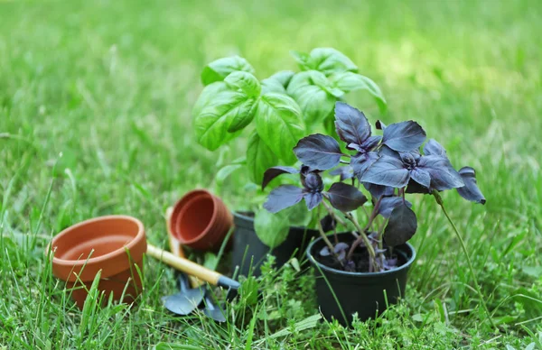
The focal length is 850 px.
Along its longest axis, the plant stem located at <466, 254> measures 16.5 cm.
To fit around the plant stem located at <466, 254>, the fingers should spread 0.2 cm.
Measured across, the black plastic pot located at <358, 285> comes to 10.3 cm.
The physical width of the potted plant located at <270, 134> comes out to 22.9 cm.
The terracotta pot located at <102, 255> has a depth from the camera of 104.2 cm.
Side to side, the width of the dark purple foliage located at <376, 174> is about 23.5 cm.
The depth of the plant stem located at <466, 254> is 95.2 cm.
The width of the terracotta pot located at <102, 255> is 11.6 cm.
